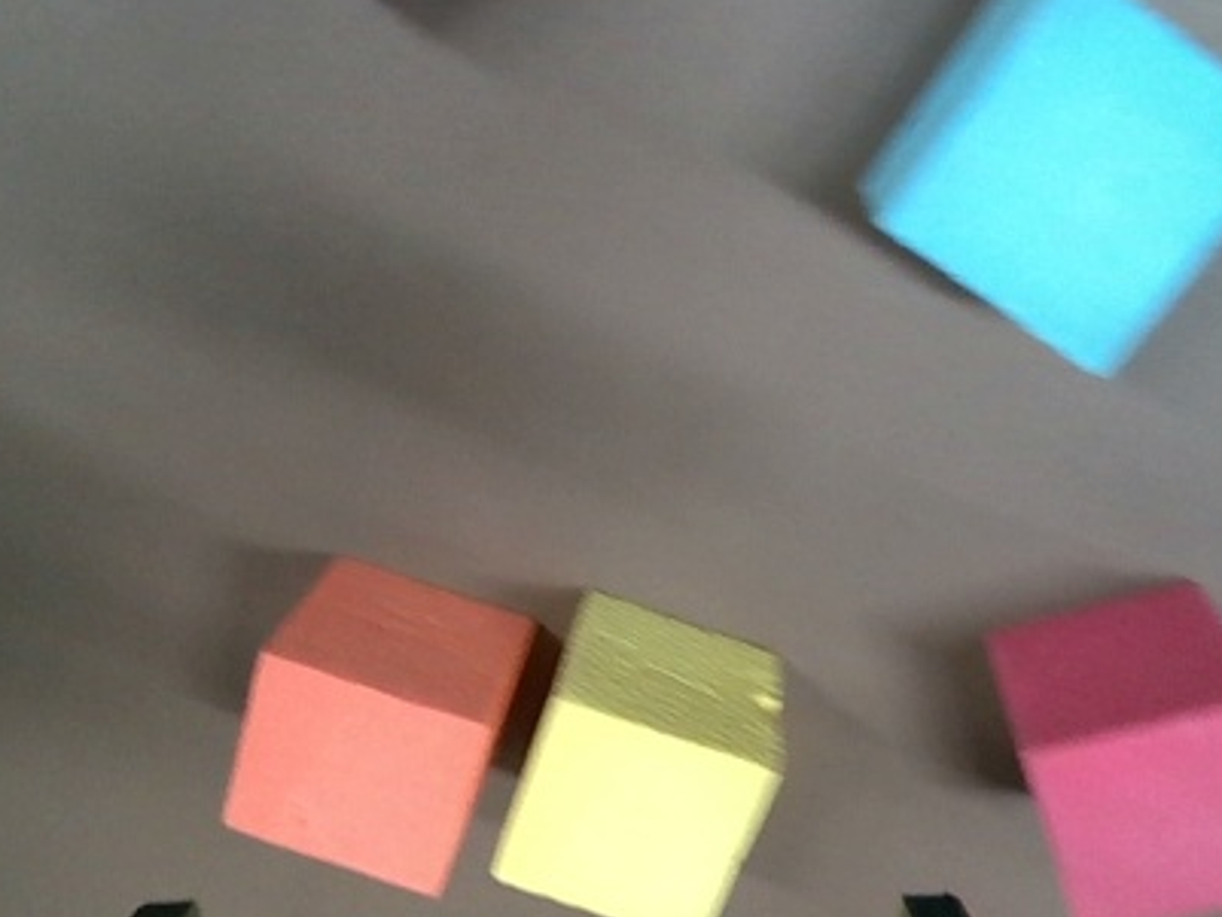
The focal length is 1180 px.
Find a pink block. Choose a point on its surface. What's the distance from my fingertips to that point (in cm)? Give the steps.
Where the fingertips would meet: pixel (554, 912), depth ~ 16.4 cm
Pink block: pixel (1156, 735), depth ~ 27.6 cm
Forward = object depth - fingertip depth = 27.6 - 16.4 = 11.2 cm
Right of the fingertips ~ 13.4 cm
Down from the fingertips ~ 0.0 cm
Total distance = sqrt(forward**2 + right**2 + down**2) = sqrt(11.2**2 + 13.4**2 + 0.0**2) = 17.5 cm
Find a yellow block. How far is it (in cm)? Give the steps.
Pixel: (656, 766)
Edges: (603, 915), (700, 629)
Size in the image = sqrt((700 - 603)**2 + (915 - 629)**2) = 302 px
True size ~ 8.2 cm
Distance = focal length * true size / size in the image = 1180 * 8.2 / 302 = 32.0 cm
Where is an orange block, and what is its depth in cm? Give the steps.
Pixel: (385, 683)
Edges: (324, 861), (419, 584)
Size in the image = sqrt((419 - 324)**2 + (861 - 584)**2) = 293 px
True size ~ 8.0 cm
Distance = focal length * true size / size in the image = 1180 * 8.0 / 293 = 32.2 cm
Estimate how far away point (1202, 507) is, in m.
0.31
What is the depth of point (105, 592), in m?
0.36
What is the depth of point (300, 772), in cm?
31.2
